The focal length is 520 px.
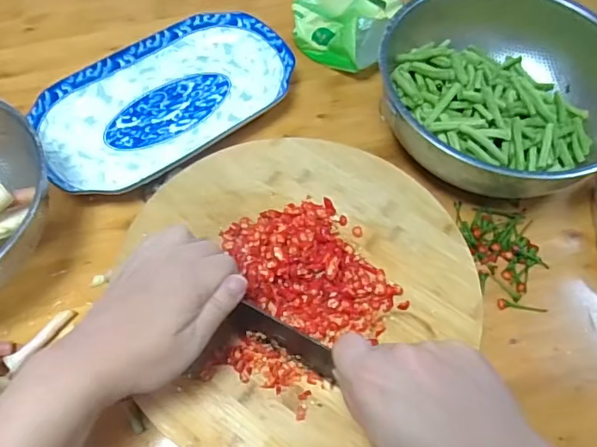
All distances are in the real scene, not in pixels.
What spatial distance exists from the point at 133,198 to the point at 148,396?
7.98 inches

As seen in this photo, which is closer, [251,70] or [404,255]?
[404,255]

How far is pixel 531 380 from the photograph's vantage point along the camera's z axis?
1.455 feet

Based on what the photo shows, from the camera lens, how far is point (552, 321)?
473 millimetres

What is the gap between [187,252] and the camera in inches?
15.30

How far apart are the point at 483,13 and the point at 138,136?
42.4 cm

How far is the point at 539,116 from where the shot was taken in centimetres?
54.3

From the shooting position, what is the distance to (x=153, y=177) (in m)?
0.52

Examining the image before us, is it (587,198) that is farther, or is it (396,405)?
(587,198)

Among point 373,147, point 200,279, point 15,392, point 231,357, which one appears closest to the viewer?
point 15,392

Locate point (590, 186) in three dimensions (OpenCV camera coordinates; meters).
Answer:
(0.290, -0.036, 0.527)

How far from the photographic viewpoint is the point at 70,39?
62.7 cm

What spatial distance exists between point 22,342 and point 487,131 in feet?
1.51

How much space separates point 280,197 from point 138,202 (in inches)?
5.58

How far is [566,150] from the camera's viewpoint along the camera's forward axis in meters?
0.53

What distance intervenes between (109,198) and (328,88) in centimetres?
26.8

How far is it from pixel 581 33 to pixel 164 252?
0.47 m

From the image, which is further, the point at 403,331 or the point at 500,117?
the point at 500,117

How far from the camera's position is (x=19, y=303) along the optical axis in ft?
1.49

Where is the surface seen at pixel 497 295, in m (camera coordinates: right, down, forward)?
(0.183, 0.067, 0.480)

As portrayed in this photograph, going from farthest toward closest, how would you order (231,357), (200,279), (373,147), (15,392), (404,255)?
1. (373,147)
2. (404,255)
3. (231,357)
4. (200,279)
5. (15,392)

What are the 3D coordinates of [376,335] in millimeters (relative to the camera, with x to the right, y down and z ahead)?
(66, 96, 440)

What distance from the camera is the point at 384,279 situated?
46.1 centimetres
